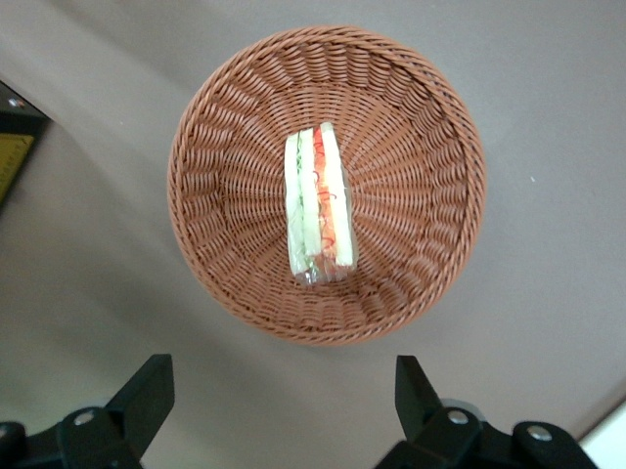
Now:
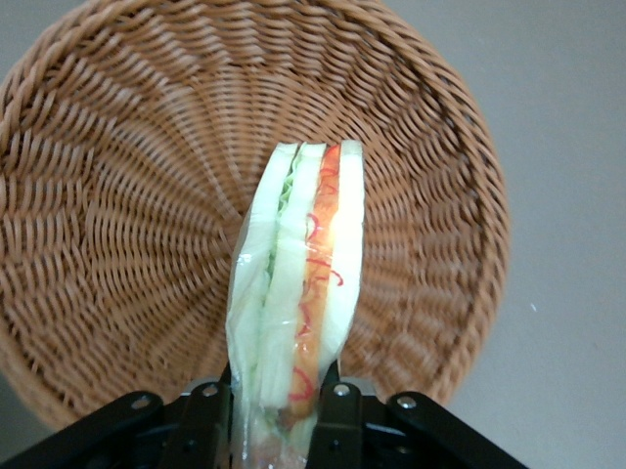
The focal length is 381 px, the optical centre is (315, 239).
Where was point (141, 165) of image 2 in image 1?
[245, 171]
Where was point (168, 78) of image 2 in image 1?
[244, 115]
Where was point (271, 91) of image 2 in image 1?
[304, 99]
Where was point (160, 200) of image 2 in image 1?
[262, 188]
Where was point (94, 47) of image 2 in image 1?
[205, 116]
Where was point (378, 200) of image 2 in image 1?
[392, 143]
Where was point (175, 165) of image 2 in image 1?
[261, 163]
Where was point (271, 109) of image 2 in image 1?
[307, 111]
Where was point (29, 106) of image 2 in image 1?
[185, 160]
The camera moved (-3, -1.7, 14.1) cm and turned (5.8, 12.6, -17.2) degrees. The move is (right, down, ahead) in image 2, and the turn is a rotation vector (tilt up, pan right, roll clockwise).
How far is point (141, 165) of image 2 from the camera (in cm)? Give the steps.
In image 1: (245, 171)
Lens distortion: small
With the camera's turn undone = (245, 171) rotated by (-5.8, -12.6, 17.2) degrees = (176, 176)
Disparity in x = 176 - 141 = 35 px
Pixels from centre = 176 - 315 = -139 px
Depth = (focal length × move right - pixels from centre × move ahead) / disparity = (381 × (-3) - (-139) × 14.1) / 35 = (-1143 - (-1959.9)) / 35 = 816.9 / 35 = 23.3 cm
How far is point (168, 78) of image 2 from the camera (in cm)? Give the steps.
In image 1: (244, 115)
Lens distortion: small
With the camera's turn undone = (244, 115) rotated by (-5.8, -12.6, 17.2) degrees = (194, 122)
Disparity in y = 122 - 78 = 44 px
Pixels from centre = 122 - 239 = -117 px
Depth = (focal length × move down - pixels from centre × move ahead) / disparity = (381 × (-1.7) - (-117) × 14.1) / 44 = (-647.7 - (-1649.7)) / 44 = 1002 / 44 = 22.8 cm
